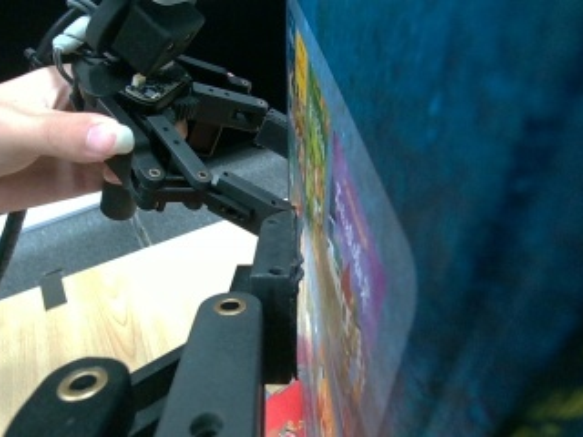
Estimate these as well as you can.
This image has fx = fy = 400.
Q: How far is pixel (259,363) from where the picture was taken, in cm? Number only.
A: 6.5
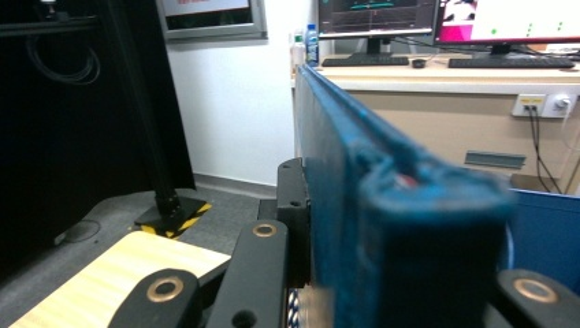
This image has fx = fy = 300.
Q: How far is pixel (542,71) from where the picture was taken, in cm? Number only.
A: 115.0
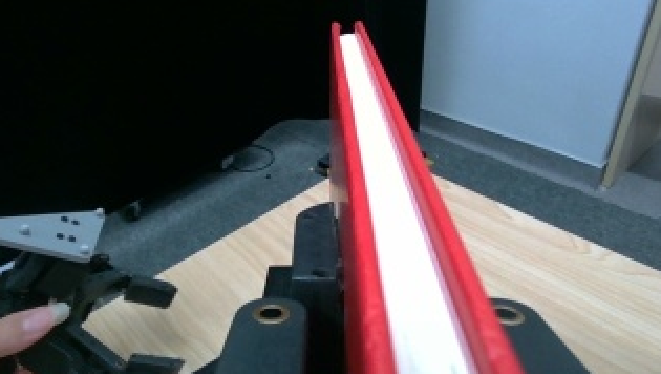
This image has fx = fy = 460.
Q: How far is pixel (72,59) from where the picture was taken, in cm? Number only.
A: 117.4
